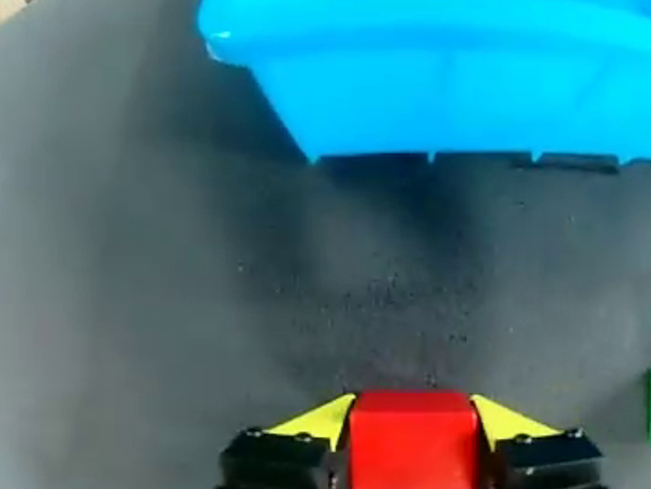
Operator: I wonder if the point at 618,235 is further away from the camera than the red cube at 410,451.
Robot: Yes.
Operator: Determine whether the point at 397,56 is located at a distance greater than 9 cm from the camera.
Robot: No.
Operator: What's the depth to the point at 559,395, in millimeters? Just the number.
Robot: 96
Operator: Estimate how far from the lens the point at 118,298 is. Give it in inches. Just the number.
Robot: 5.2
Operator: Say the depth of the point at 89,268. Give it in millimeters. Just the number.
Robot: 138
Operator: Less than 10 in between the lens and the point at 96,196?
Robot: Yes.
